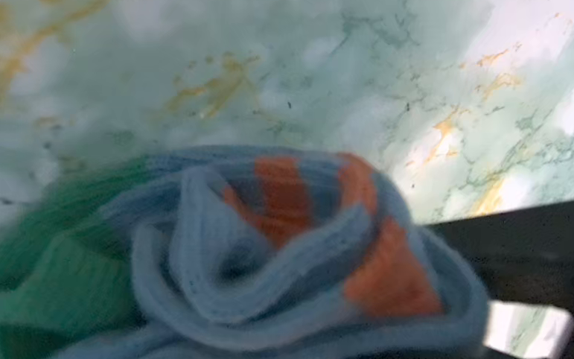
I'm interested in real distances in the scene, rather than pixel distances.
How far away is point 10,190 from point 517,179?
7.48 inches

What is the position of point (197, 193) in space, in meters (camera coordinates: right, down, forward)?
(-0.015, 0.002, 0.081)

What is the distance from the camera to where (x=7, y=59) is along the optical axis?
8.0cm

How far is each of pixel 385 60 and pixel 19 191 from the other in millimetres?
98

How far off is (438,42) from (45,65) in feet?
0.373

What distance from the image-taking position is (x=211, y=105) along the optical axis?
10.8 centimetres

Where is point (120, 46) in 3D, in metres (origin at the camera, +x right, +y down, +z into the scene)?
(-0.031, -0.023, 0.092)

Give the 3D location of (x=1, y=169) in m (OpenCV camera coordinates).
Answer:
(-0.050, -0.002, 0.083)

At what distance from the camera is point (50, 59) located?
8.4 cm

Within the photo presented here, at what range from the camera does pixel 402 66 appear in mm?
146

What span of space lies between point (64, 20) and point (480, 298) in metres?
0.081

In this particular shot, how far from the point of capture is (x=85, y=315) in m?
0.080

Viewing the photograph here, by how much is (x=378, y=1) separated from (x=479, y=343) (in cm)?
8.8

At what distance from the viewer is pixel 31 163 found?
87 mm

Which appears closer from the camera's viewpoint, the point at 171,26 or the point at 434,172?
the point at 171,26

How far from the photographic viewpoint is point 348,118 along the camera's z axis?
0.137m

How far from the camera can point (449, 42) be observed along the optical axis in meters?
0.157

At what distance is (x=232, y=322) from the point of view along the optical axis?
0.235 ft

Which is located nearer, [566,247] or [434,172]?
[566,247]
